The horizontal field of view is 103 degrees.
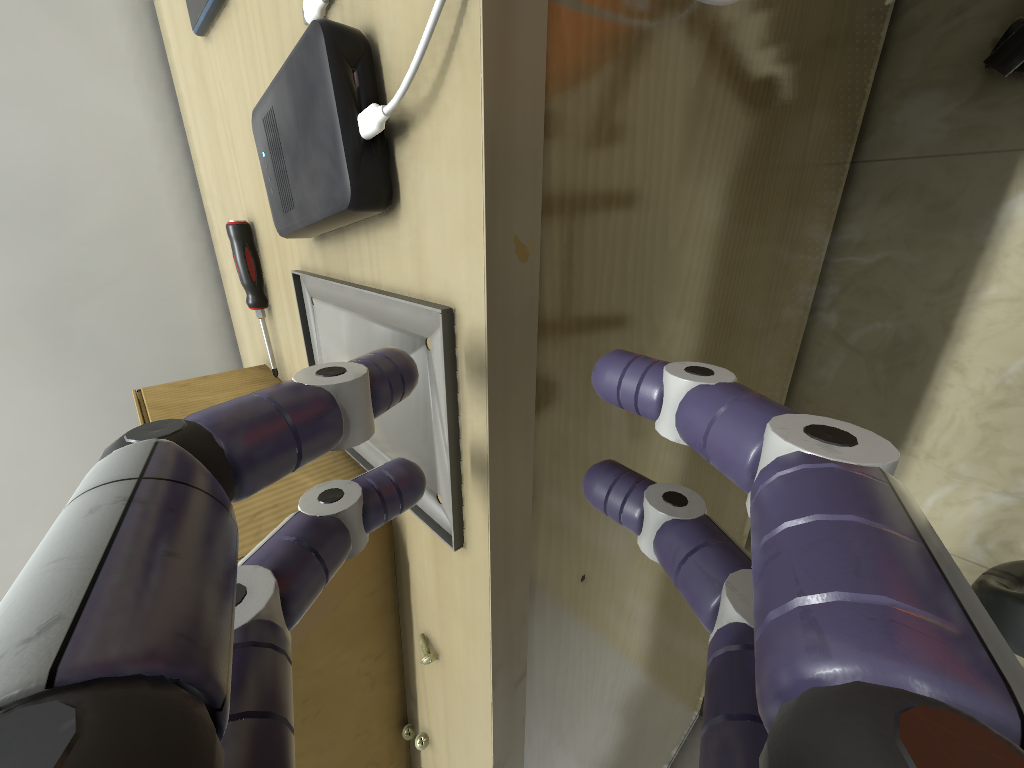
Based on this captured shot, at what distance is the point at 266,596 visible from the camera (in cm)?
12.8

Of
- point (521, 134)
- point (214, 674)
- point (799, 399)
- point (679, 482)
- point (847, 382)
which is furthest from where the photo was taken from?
point (799, 399)

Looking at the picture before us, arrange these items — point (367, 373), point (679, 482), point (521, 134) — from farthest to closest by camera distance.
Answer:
1. point (679, 482)
2. point (521, 134)
3. point (367, 373)

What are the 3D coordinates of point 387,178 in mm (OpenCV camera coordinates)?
(-68, -112, 223)

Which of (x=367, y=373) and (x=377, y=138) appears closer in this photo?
(x=367, y=373)

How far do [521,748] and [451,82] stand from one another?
49.0 cm

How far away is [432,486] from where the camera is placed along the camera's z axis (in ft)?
0.930

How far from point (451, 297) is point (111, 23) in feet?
2.275

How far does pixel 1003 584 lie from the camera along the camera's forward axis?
0.307 m

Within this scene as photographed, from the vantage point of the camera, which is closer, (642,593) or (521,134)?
(521,134)

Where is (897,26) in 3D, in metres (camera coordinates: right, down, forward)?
(0.548, -0.508, 0.582)

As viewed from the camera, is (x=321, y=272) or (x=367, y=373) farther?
(x=321, y=272)

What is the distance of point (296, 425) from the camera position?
4.95 inches

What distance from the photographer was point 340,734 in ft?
1.362

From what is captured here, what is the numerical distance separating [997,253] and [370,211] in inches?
32.58

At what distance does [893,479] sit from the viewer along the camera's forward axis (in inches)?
3.58

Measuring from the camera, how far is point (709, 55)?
0.963 ft

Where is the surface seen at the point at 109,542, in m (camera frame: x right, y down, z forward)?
(-0.065, 0.025, 0.066)

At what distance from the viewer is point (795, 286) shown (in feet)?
2.051

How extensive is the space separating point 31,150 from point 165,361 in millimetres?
291

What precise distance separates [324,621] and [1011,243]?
3.111 feet

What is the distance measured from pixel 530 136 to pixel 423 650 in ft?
1.316

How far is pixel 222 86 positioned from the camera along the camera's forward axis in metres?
0.411
